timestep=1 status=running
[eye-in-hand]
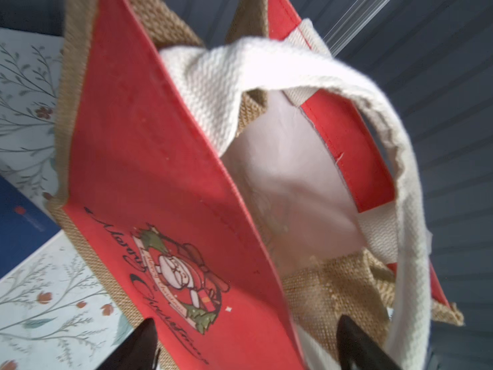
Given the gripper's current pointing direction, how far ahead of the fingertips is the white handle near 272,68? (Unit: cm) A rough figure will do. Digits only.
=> 3
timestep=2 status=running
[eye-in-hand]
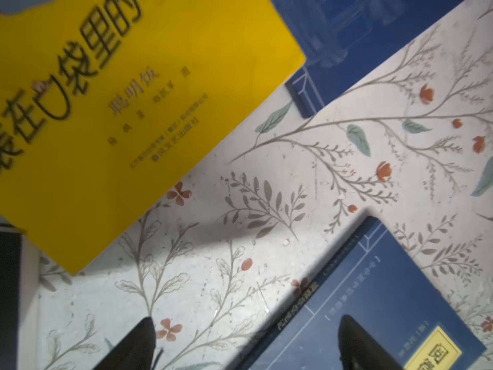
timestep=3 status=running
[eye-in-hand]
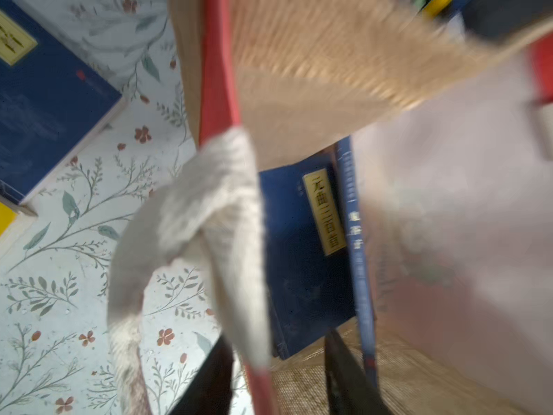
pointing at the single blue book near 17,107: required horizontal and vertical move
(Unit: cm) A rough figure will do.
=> left 23; up 7
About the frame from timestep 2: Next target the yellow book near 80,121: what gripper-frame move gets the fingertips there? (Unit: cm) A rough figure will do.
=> left 7; up 7; forward 4
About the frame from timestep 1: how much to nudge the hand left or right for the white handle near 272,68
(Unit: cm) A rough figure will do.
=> right 1
